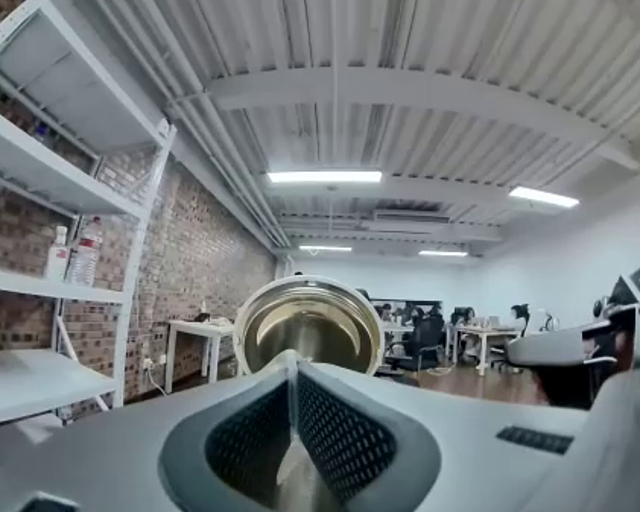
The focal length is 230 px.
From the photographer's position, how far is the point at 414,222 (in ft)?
12.481

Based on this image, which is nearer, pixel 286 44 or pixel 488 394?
pixel 286 44

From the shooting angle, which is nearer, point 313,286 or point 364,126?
point 313,286

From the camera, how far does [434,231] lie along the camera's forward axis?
440.2cm

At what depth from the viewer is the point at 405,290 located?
4.683 metres

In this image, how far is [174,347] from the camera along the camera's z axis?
1.871 metres

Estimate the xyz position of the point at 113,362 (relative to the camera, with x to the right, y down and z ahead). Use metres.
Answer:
(-1.486, 0.796, 1.199)

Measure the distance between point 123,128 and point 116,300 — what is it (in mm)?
851

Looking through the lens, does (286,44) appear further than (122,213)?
Yes

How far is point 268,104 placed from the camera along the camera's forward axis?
5.383 ft

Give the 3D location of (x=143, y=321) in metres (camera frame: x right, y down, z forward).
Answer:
(-1.458, 0.558, 1.554)

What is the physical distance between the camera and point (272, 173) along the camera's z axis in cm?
217.7

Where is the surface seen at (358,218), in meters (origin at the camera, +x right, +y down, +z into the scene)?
(0.730, -0.725, 4.363)

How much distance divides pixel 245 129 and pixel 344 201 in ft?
6.891

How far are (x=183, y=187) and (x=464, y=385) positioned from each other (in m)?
4.193

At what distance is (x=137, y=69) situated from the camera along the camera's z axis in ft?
3.704

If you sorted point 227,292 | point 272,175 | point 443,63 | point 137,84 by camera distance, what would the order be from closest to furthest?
point 137,84
point 443,63
point 272,175
point 227,292

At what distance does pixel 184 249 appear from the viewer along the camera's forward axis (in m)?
2.108

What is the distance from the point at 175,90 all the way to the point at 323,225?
11.422ft

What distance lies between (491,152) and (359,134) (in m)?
1.645

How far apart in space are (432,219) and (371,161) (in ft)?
5.461

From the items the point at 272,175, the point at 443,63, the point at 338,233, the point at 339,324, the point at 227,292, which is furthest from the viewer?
the point at 338,233

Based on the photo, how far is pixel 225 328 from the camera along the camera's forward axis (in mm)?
2092
